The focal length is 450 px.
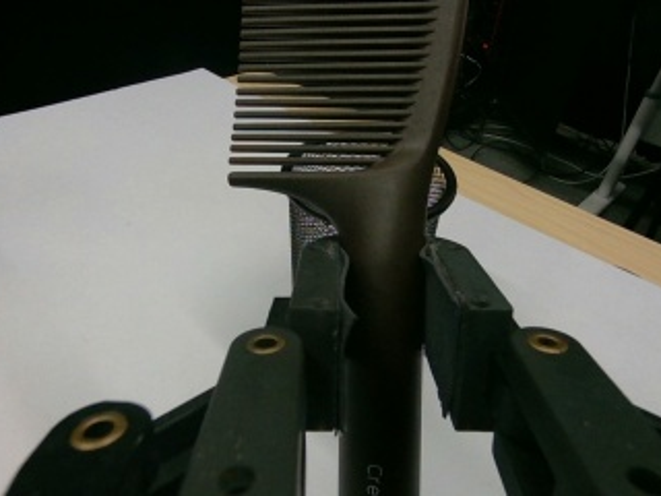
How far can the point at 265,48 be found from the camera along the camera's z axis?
0.11 meters

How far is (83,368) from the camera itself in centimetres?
25.1

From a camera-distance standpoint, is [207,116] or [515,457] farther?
[207,116]

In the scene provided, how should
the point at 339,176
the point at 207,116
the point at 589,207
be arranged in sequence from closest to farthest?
the point at 339,176 → the point at 207,116 → the point at 589,207

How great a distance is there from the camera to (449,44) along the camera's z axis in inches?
3.84

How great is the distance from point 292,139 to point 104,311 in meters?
0.23

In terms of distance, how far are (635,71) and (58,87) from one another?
1629 mm

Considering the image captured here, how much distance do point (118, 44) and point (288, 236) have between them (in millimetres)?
785

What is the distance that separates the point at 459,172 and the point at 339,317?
0.41 m

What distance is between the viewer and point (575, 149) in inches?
69.93

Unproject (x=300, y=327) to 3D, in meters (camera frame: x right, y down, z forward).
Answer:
(-0.005, 0.013, 0.074)

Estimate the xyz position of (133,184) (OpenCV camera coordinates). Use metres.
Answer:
(-0.169, -0.054, 0.389)

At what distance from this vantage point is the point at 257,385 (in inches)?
2.40

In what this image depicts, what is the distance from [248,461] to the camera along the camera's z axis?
4.9 cm

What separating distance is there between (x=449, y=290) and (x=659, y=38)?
5.591 feet

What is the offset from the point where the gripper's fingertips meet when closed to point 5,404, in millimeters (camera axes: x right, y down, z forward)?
(-179, 74, 122)

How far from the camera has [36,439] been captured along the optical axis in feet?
0.72

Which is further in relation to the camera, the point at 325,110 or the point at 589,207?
the point at 589,207

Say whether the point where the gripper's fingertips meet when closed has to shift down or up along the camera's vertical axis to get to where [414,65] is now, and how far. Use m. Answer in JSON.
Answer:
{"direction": "up", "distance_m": 0.047}

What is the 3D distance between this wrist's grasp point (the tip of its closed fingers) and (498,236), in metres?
0.27

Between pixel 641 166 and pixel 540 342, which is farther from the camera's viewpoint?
pixel 641 166

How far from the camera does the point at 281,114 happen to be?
0.10 m

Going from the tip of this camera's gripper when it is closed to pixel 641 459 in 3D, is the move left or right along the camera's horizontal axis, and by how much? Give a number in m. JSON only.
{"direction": "right", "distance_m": 0.021}

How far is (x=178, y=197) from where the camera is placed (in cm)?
37.8

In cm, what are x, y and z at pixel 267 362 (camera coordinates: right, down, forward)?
(-0.9, 1.7, 6.6)

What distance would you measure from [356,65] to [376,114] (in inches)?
0.47

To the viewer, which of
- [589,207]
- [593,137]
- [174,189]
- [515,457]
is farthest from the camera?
[593,137]
